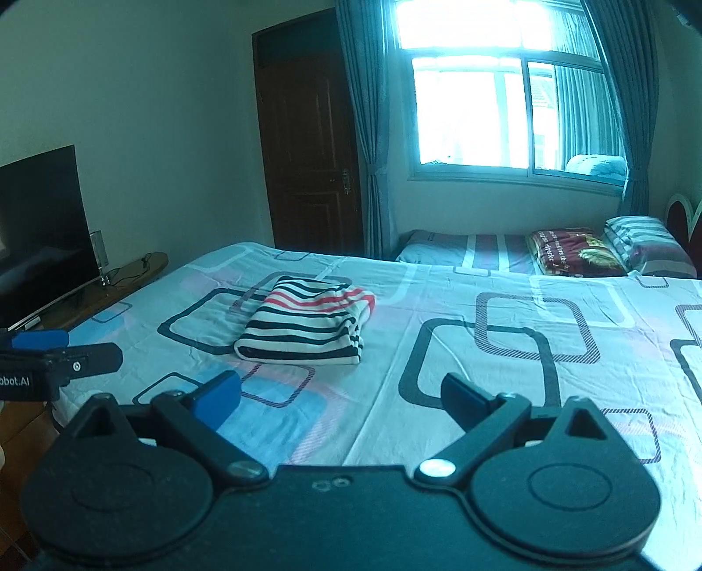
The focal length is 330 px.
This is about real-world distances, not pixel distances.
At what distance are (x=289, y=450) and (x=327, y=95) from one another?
2.378 meters

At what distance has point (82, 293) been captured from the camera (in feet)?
4.105

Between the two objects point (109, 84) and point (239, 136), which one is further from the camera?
point (239, 136)

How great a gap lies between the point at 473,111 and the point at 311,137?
1211 mm

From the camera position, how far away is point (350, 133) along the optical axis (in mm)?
2135

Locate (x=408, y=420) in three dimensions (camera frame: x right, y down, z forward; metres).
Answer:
(0.086, 0.163, 0.409)

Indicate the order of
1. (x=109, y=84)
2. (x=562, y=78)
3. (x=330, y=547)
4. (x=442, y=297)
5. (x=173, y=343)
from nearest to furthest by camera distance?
(x=330, y=547)
(x=173, y=343)
(x=442, y=297)
(x=109, y=84)
(x=562, y=78)

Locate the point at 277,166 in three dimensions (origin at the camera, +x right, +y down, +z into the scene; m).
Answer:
(-0.547, -1.071, 2.463)

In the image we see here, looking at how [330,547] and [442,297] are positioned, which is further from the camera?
[442,297]

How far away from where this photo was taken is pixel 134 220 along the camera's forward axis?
1586 mm

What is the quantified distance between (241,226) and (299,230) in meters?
0.482

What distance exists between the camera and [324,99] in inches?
81.88

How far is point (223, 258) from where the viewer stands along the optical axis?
1.021 metres

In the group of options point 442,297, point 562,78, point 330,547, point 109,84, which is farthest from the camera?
point 562,78

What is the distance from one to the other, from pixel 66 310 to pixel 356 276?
4.456 feet

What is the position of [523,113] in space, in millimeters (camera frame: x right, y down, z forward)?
(1213, -1247, 1691)

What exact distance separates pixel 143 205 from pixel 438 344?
185.3cm

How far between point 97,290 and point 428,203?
2.104 metres

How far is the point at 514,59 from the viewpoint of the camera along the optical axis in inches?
59.73

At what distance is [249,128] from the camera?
2.310m

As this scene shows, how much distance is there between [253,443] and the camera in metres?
0.391

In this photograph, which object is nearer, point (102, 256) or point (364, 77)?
point (102, 256)

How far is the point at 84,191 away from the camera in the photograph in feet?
4.059
